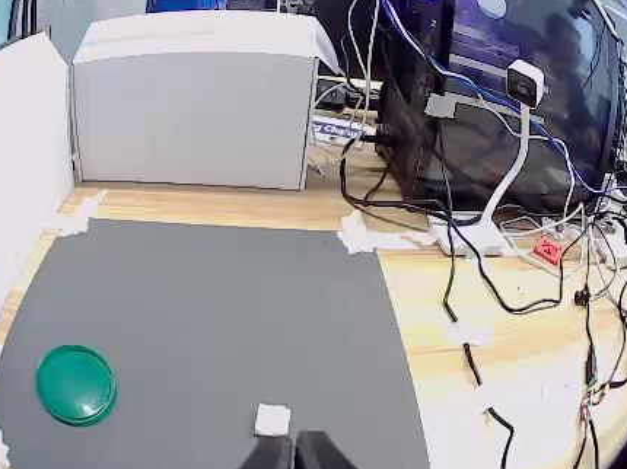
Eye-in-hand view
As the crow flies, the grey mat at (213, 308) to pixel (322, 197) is 24.3 centimeters.
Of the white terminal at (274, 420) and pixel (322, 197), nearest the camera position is the white terminal at (274, 420).
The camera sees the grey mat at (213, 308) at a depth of 36.7 centimeters.
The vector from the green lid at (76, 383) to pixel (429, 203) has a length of 47.7 centimeters.
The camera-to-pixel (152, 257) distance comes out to 41.4 centimeters.
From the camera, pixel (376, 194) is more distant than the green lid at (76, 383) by 31.0 centimeters.
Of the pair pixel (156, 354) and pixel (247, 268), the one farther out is pixel (247, 268).
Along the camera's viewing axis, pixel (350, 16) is 53.2 centimeters out.
